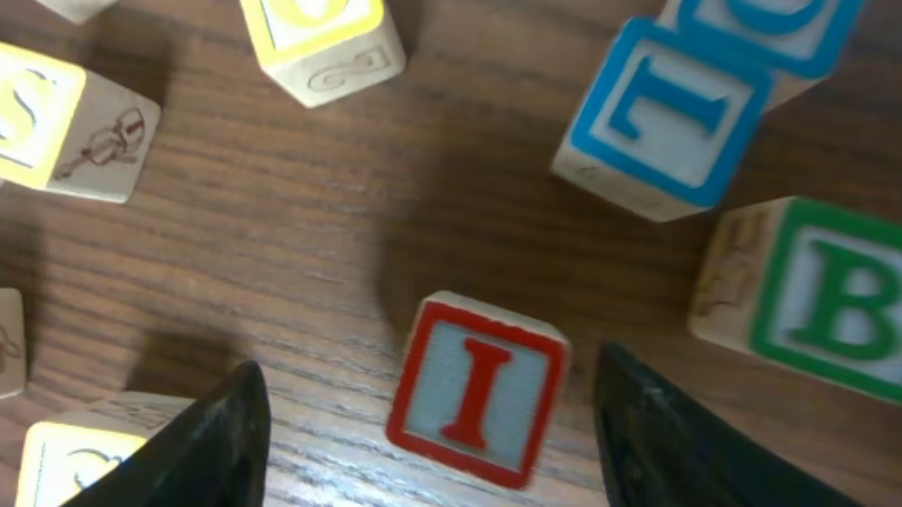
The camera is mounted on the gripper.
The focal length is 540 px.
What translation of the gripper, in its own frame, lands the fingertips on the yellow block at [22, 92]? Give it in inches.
The TCP reaches the yellow block at [22, 92] after a tool-frame translation of 3.6in to the left, 1.7in up and 2.1in forward.
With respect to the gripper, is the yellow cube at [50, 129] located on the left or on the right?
Relative to the gripper, the yellow cube at [50, 129] is on the left.
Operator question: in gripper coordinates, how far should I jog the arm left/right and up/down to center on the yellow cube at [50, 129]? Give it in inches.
The sideways and vertical offset from the gripper's axis to the yellow cube at [50, 129] is 3.3in to the left and 1.4in up.
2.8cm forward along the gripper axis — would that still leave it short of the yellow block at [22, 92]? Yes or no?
yes
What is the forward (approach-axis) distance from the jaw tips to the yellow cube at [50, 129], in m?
Moving straight along its axis, the tool tip reaches the level of the yellow cube at [50, 129] after 0.047m.
